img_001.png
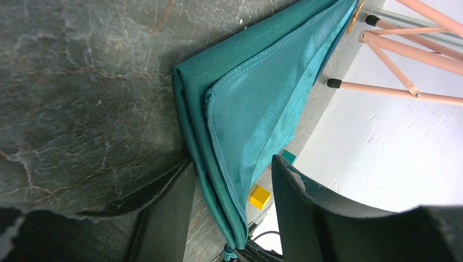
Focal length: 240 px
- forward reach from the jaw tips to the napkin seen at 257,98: 0.04m.
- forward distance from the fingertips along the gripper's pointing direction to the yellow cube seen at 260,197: 0.09m.
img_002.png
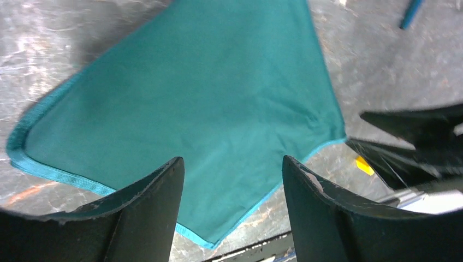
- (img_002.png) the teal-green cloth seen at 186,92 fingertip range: 0.08m.
